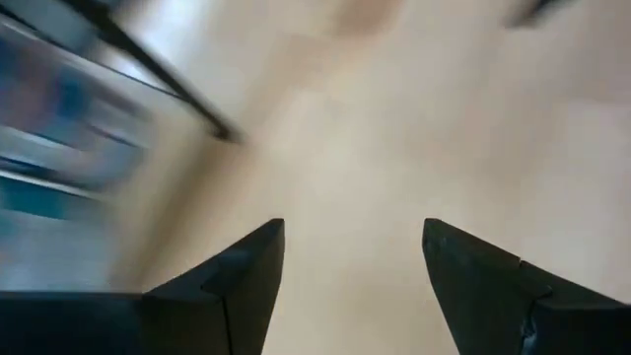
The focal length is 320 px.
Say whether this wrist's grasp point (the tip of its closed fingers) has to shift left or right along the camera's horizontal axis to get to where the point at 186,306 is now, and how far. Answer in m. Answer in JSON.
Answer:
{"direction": "left", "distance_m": 0.030}

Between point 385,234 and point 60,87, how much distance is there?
8.45 inches

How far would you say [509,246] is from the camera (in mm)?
198

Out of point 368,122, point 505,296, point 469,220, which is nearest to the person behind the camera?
point 505,296

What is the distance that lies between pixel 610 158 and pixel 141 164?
0.315 metres

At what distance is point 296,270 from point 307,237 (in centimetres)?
2.5

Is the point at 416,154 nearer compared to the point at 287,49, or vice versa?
the point at 416,154

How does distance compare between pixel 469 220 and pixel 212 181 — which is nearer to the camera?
pixel 469 220

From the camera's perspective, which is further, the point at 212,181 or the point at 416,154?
the point at 212,181

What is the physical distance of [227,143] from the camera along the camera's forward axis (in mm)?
277

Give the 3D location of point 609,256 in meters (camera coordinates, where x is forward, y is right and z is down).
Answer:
(0.183, 0.168, 0.044)

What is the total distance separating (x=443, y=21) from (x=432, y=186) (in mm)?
139

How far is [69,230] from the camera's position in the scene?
18.9 centimetres

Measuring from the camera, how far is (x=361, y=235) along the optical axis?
0.224m

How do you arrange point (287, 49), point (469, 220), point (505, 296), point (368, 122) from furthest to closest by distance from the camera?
point (287, 49) > point (368, 122) > point (469, 220) > point (505, 296)

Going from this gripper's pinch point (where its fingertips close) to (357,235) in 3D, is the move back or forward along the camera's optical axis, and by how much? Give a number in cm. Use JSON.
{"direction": "forward", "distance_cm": 11.6}

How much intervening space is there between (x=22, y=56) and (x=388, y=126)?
22.2cm

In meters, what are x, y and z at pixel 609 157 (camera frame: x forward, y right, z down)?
(0.197, 0.182, -0.015)

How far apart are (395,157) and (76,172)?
21.3 cm

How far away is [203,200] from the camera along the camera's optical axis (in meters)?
0.267

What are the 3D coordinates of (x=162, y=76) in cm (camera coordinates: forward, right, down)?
(19.1, -9.4, -6.3)

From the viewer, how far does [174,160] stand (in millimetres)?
230

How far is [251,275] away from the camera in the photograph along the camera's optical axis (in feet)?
0.245

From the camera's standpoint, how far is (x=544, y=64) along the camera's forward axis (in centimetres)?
22.4

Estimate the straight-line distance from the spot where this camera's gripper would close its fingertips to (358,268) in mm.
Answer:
118

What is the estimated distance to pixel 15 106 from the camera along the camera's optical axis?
15.7 centimetres

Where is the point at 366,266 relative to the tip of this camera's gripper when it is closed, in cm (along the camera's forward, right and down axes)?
(10.8, 2.2, 4.0)
